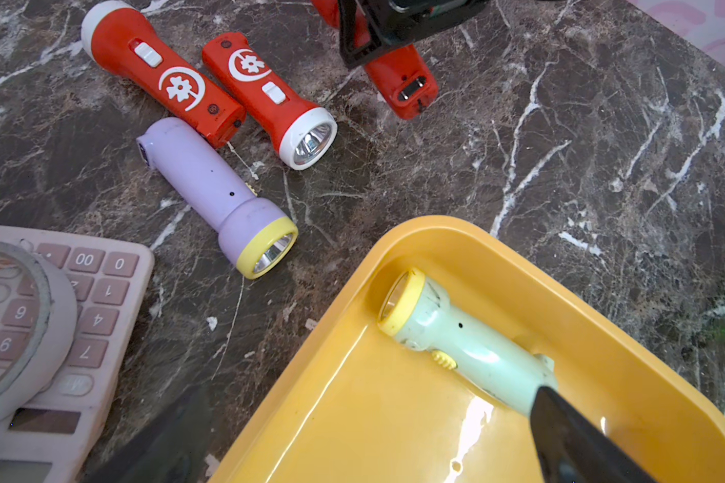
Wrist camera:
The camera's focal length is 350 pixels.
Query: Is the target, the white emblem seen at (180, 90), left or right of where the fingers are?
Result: Left.
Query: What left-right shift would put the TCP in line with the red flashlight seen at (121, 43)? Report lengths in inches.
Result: Left: 6.9 in.
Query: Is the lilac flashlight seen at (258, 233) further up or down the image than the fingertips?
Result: Up.
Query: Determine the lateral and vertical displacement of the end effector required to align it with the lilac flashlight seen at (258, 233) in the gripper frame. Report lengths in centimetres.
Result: Left: 6.9 cm and down: 2.1 cm.
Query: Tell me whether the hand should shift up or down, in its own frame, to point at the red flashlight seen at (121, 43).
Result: Up.
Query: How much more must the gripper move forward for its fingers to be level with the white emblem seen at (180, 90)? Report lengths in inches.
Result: About 7.6 in.
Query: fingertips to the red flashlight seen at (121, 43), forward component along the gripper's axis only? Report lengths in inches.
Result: About 8.0 in.
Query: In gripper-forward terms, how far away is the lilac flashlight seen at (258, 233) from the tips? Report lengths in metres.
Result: About 0.120 m.
